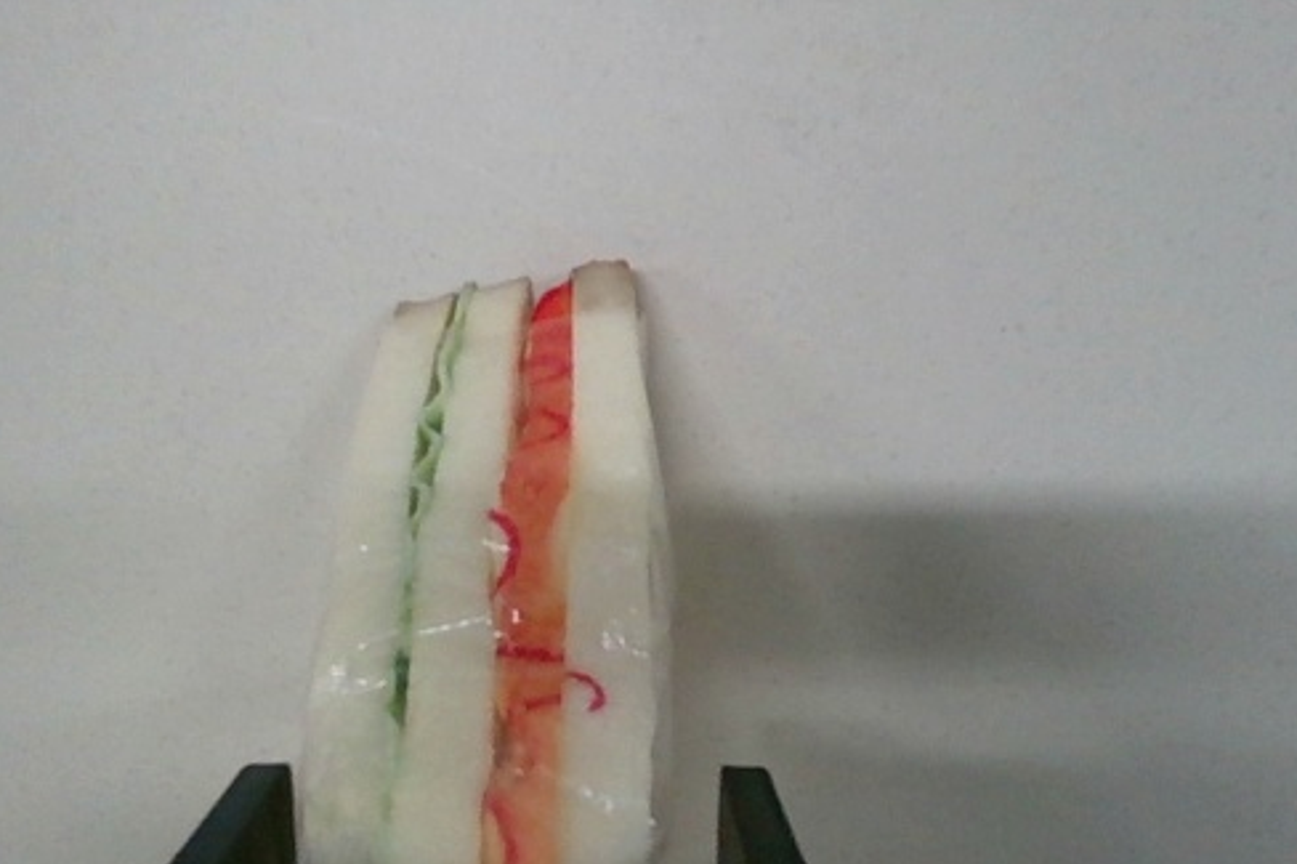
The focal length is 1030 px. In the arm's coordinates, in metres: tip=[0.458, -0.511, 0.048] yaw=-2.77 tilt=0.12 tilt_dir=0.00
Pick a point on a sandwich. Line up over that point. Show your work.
Sandwich: at (495, 753)
Where the gripper would land: (512, 803)
Offset right in the picture ≈ 0.002 m
Offset up in the picture ≈ 0.017 m
Picture right, in the arm's axes = (cos(yaw), sin(yaw)) = (cos(-2.77), sin(-2.77)) = (-0.932, -0.363)
Picture up, in the arm's axes = (-sin(yaw), cos(yaw)) = (0.363, -0.932)
Move = offset right · picture right + offset up · picture up = 0.002 · (-0.932, -0.363) + 0.017 · (0.363, -0.932) = (0.004, -0.017) m
New position = tip + move = (0.458, -0.511) + (0.004, -0.017) = (0.462, -0.528) m
Distance to move = √(0.004² + (-0.017)²) = 0.017 m
Lined up before moving (within 0.02 m)? 0.017 < 0.02, so yes
